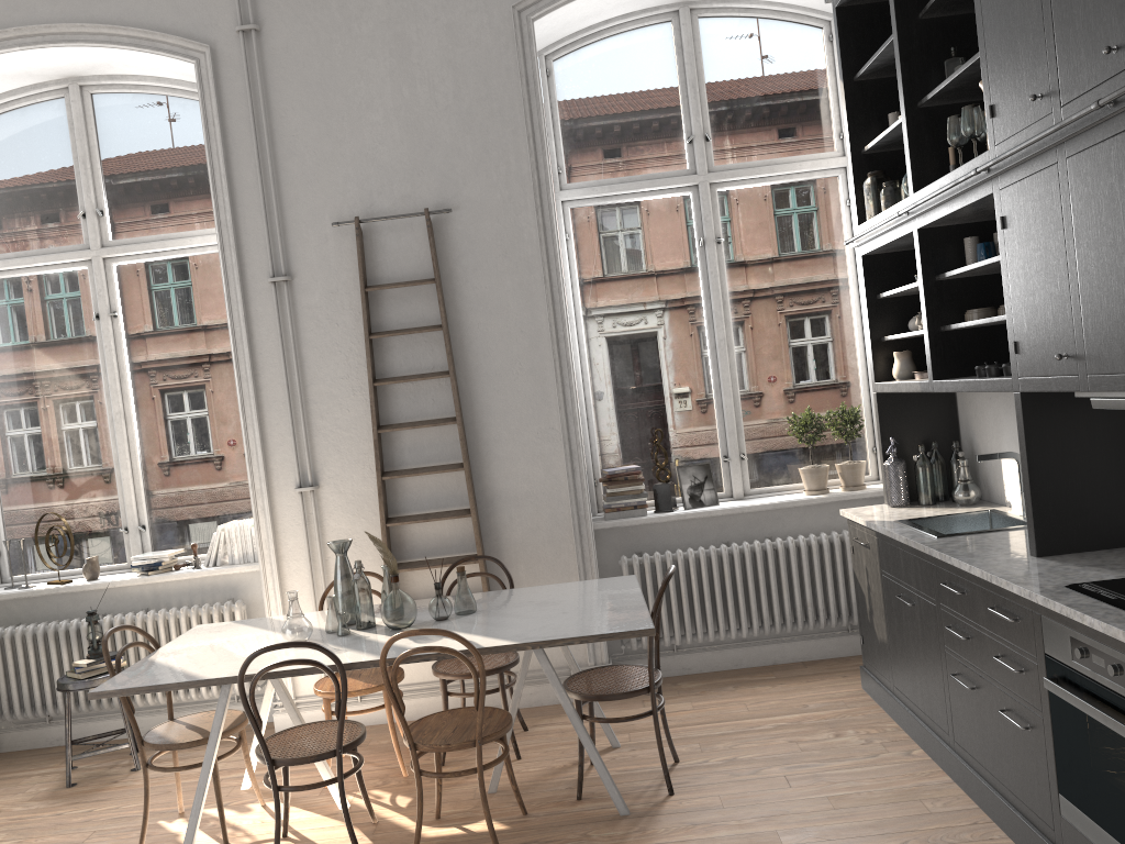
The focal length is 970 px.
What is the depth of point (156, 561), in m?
5.747
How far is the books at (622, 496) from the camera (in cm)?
573.6
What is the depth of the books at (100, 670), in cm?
524.0
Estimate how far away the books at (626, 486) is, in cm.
572.9
